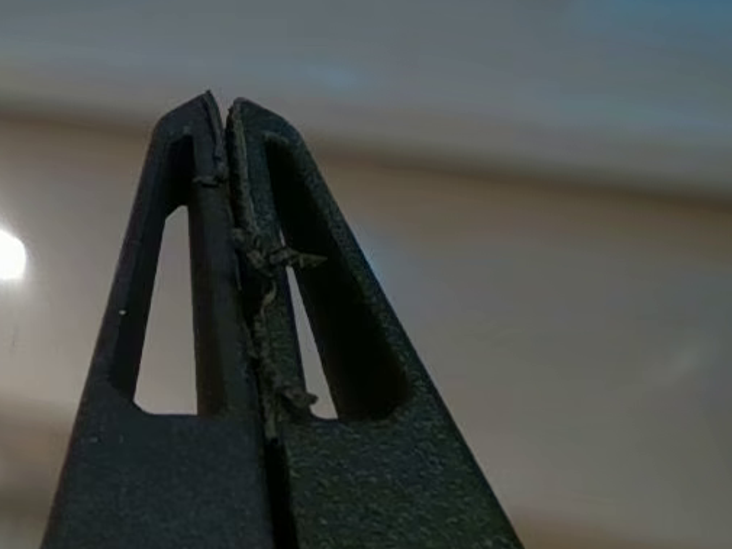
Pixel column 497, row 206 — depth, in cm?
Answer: ~35.3cm.
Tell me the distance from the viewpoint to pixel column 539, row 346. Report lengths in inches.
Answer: ~13.4in.
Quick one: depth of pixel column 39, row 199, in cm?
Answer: ~34.1cm.
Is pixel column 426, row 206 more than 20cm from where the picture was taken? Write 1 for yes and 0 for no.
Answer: 1
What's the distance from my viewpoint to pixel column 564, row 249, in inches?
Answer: ~13.8in.
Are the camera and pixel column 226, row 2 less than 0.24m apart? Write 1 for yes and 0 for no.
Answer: 0
